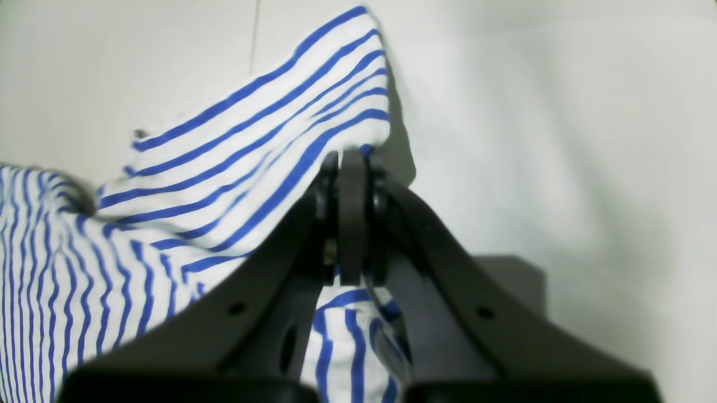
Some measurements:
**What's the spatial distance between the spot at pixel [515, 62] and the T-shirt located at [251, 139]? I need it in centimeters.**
15.2cm

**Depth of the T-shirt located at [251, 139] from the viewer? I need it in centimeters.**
18.8cm

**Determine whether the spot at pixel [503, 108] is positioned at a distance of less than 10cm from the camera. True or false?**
false

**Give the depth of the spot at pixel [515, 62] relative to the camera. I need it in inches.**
6.1in

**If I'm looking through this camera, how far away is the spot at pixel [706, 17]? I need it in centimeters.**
13.5cm

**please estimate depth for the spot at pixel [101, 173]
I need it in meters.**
0.224m

